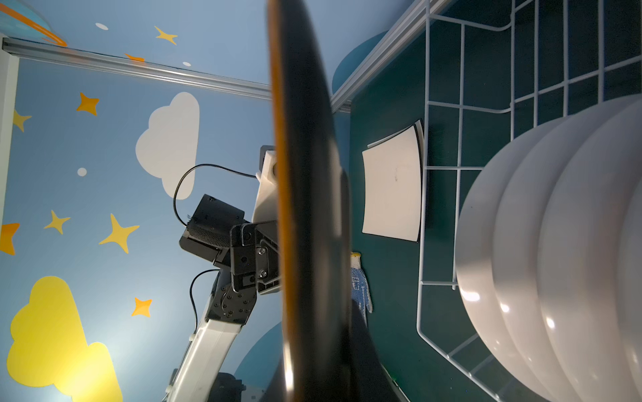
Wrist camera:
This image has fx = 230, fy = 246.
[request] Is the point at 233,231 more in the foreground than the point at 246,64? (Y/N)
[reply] Y
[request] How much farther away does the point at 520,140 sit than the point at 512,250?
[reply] about 21 mm
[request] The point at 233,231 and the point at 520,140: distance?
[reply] about 247 mm
